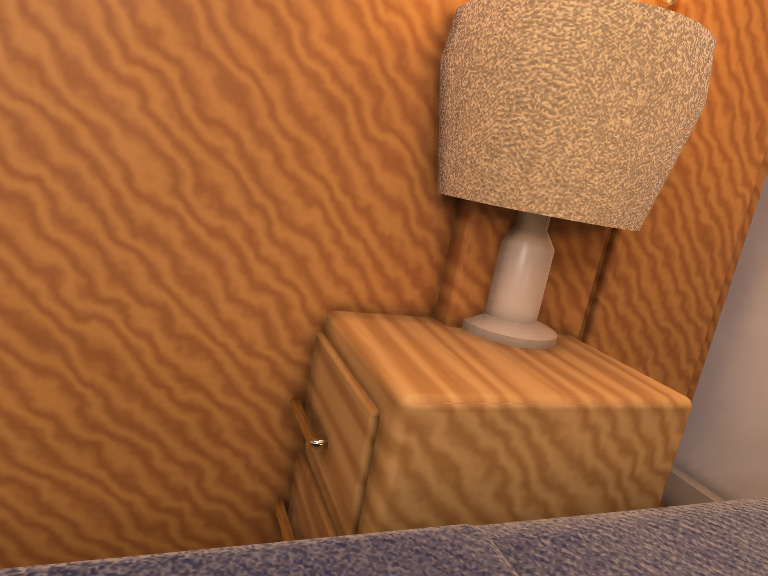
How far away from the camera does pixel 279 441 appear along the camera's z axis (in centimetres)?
93.0

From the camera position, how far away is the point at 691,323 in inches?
46.69

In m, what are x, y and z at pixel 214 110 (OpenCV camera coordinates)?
(-0.238, -0.249, 0.755)

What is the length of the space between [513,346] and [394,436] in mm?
339

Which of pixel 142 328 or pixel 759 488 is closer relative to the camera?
pixel 142 328

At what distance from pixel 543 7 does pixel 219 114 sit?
457 millimetres

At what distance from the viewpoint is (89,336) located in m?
0.78

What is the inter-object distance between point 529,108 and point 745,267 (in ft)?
3.38

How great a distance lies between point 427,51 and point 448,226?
0.28 meters

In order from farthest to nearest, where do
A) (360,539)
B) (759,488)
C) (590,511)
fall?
(759,488) > (590,511) > (360,539)

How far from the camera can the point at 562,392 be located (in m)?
0.72

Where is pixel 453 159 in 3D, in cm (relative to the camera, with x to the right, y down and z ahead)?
(10.7, -19.8, 83.1)

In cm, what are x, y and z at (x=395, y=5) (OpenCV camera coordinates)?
(1.7, -42.1, 80.3)

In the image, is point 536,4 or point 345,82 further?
point 345,82

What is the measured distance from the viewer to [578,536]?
514 millimetres

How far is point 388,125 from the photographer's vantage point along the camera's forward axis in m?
0.85

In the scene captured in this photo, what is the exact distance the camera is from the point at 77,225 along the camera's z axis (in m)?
0.73

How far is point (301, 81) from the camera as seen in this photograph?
785mm

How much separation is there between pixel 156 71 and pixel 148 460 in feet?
1.92

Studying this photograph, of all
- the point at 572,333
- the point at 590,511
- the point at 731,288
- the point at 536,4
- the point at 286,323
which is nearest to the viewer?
the point at 536,4

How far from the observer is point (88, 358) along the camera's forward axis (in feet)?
2.57

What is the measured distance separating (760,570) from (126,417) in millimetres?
820

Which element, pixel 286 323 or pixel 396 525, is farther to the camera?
pixel 286 323
